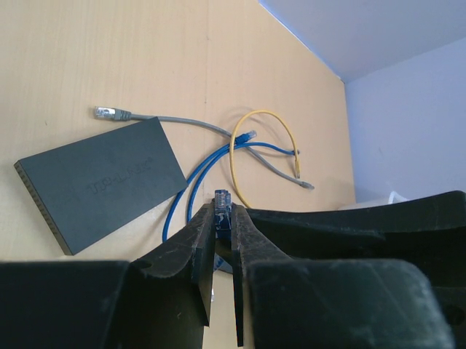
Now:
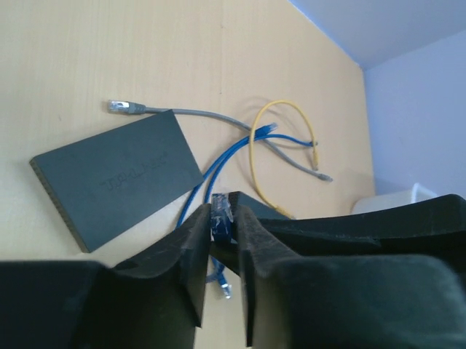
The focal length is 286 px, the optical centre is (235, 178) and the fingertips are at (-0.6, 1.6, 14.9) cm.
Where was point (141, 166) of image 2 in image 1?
[126, 170]
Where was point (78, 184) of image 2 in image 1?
[62, 187]
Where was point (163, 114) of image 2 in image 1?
[149, 121]
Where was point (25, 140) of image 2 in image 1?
[11, 144]
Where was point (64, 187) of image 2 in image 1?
[48, 190]
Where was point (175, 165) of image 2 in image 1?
[160, 170]
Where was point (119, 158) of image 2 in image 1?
[104, 163]
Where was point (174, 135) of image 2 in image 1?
[159, 141]
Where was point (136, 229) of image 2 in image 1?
[119, 233]
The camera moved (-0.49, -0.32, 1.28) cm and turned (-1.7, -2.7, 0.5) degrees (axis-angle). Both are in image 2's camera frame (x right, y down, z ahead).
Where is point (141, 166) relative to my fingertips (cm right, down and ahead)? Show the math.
In image 1: (126, 170)
Lens distortion: small
Corrected for the turn = (126, 170) rotated by (1.7, 2.7, -0.5) degrees = (141, 163)
Parallax in y = 163 − 166 = -3 px, too small to triangulate
Depth ≈ 30.7 cm
Right of the camera = (x − centre x) × depth ÷ focal length = (141 − 235) × 30.7 ÷ 286 = -10.1 cm
Down from the camera = (y − centre y) × depth ÷ focal length = (166 − 178) × 30.7 ÷ 286 = -1.3 cm
Offset = (right, down, depth) − fingertips = (-10.1, -1.3, 30.7) − (-0.6, 1.6, 14.9) = (-9.5, -2.9, 15.8) cm
Between the fingers? no
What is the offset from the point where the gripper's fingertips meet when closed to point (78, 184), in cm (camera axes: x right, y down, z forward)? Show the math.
In image 1: (62, 187)
Lens distortion: small
Corrected for the turn = (62, 187) rotated by (1.7, 2.7, -0.5) degrees = (80, 180)
Parallax in y = 180 − 184 = -4 px, too small to triangulate
Depth ≈ 26.0 cm
Right of the camera = (x − centre x) × depth ÷ focal length = (78 − 235) × 26.0 ÷ 286 = -14.3 cm
Down from the camera = (y − centre y) × depth ÷ focal length = (184 − 178) × 26.0 ÷ 286 = 0.5 cm
Offset = (right, down, depth) − fingertips = (-14.3, 0.5, 26.0) − (-0.6, 1.6, 14.9) = (-13.7, -1.1, 11.1) cm
Between the fingers? no
